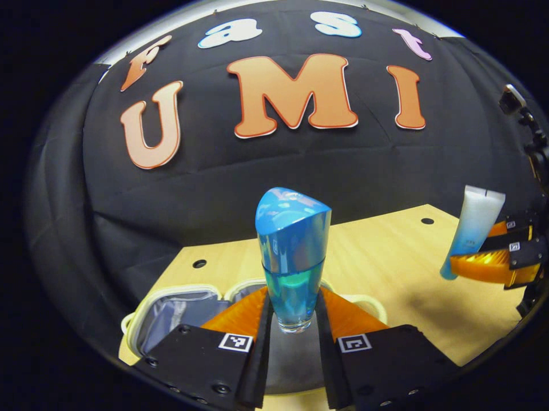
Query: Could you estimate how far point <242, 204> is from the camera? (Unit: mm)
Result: about 611 mm
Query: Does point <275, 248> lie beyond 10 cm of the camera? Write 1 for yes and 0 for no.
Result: 0
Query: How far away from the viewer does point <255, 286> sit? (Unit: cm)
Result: about 36.3 cm
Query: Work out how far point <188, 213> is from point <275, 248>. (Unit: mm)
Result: about 621 mm
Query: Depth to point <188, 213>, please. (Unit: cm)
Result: about 61.5 cm
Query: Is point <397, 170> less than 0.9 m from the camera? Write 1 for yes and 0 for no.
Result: 1
